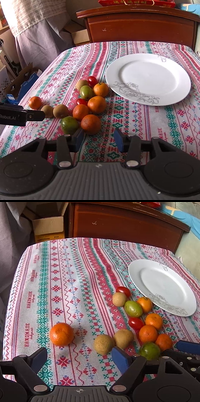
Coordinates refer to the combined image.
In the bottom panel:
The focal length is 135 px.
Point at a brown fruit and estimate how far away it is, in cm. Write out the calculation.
Position in the image: (104, 344)
Endpoints: (96, 351), (110, 336)
Size in the image = sqrt((110 - 96)**2 + (351 - 336)**2) = 21 px
True size ~ 2.7 cm
Distance from the camera = focal length * true size / size in the image = 135 * 2.7 / 21 = 17.4 cm
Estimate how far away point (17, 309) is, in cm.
20.9
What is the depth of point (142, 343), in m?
0.194
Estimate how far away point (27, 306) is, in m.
0.217
